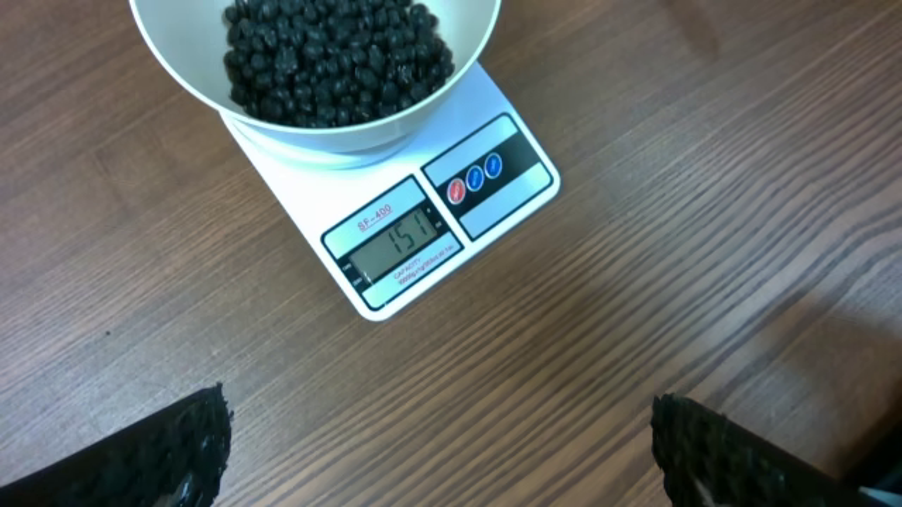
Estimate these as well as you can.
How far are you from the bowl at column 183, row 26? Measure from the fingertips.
Approx. 23.2 centimeters.

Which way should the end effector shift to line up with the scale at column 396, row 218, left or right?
Left.

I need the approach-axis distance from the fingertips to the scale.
Approx. 18.3 centimeters.

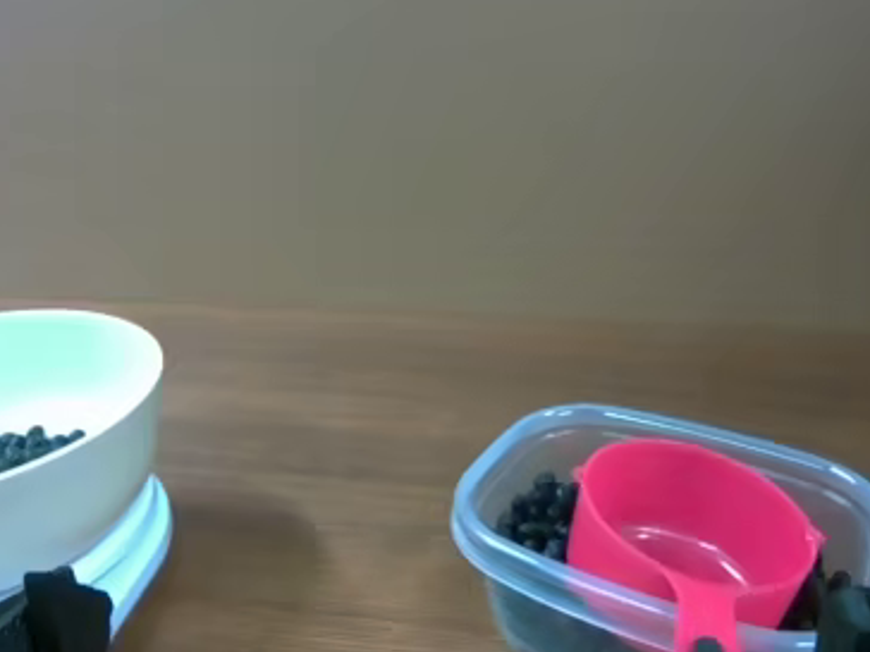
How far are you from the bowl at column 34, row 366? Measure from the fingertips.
Approx. 37.0 centimeters.

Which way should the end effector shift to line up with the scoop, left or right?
Right.

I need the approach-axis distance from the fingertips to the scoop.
Approx. 18.8 centimeters.

